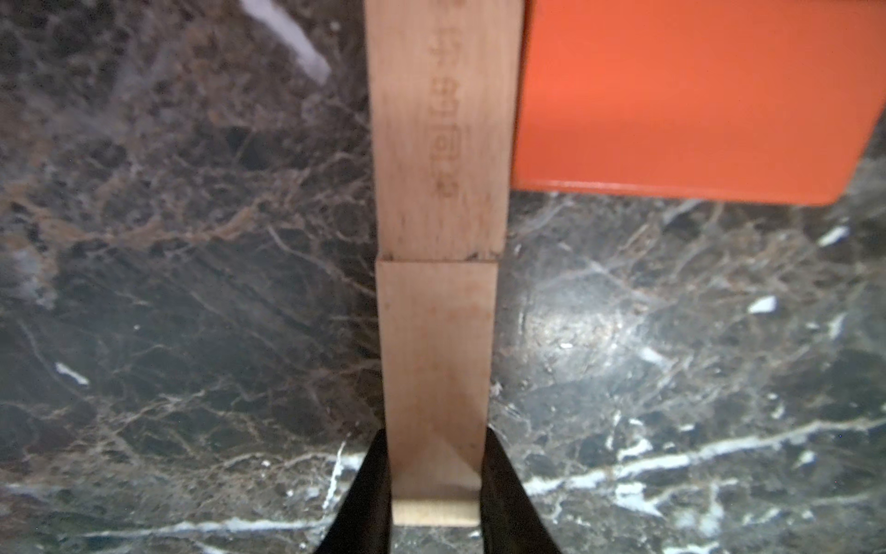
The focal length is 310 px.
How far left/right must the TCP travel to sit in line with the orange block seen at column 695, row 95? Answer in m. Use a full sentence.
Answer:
The side offset from the fingertips to the orange block seen at column 695, row 95 works out to 0.043 meters right.
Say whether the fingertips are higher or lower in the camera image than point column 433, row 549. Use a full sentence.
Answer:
The fingertips are higher in the camera image.
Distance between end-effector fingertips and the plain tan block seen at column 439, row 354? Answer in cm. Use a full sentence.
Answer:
Right now, the plain tan block seen at column 439, row 354 is 4.2 centimeters from the gripper tips.
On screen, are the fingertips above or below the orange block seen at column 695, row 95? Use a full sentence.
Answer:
In the frame, the fingertips are below the orange block seen at column 695, row 95.
